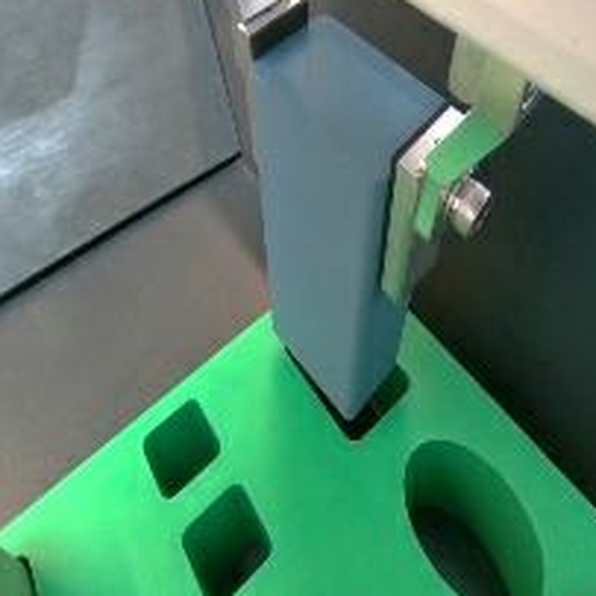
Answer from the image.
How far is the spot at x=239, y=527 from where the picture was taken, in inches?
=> Approx. 8in
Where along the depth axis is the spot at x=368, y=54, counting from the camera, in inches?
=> Approx. 5in
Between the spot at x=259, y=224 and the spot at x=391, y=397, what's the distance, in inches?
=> Approx. 6in
